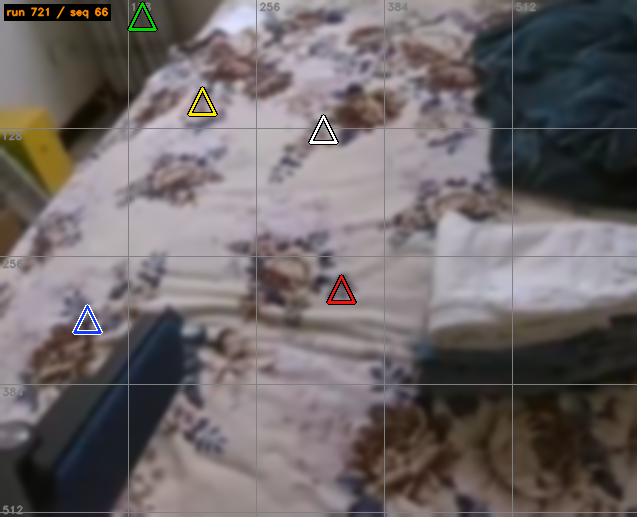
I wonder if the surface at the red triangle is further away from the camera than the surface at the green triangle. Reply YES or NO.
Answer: NO
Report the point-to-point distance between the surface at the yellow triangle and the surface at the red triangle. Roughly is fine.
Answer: about 73 centimeters
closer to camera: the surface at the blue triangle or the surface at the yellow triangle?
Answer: the surface at the blue triangle
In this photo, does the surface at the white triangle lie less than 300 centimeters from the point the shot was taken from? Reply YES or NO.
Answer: YES
